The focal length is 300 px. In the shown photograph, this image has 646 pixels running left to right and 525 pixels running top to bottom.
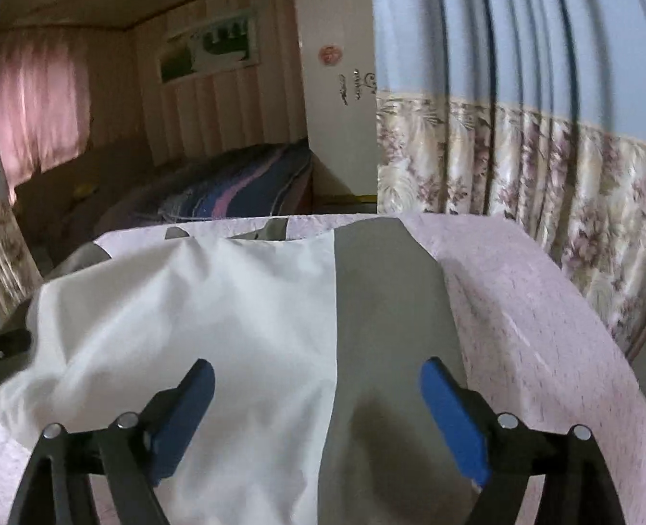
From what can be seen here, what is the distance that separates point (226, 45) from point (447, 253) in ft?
11.293

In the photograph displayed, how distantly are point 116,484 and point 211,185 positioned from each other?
1898mm

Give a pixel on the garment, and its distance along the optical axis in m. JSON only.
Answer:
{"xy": [229, 327], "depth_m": 0.237}

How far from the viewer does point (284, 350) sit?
21.2 centimetres

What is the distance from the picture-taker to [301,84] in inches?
108.37

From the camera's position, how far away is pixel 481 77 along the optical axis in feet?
1.369

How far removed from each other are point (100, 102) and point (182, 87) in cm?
102.4

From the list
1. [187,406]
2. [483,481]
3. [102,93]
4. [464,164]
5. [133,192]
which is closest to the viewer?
[483,481]

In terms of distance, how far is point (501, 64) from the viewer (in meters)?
0.393

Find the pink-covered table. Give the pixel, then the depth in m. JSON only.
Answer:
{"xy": [555, 346], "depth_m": 0.228}

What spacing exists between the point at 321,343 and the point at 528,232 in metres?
0.577

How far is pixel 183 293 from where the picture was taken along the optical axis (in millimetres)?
273

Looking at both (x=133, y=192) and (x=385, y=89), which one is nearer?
(x=385, y=89)

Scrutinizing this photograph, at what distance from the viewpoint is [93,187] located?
89.29 inches

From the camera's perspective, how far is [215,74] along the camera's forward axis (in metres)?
2.713

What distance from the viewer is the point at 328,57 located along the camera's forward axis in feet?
6.979

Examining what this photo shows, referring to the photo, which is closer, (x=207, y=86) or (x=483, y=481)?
(x=483, y=481)

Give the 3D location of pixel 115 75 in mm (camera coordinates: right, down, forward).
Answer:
(-2460, -2302, 2351)

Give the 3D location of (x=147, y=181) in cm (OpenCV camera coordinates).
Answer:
(-160.2, -76.9, 230.4)
